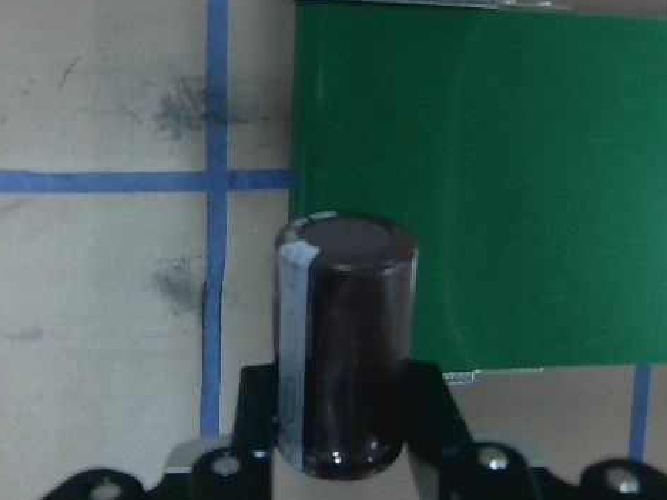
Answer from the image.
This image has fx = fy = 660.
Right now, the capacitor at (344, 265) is 5 centimetres from the gripper tips.
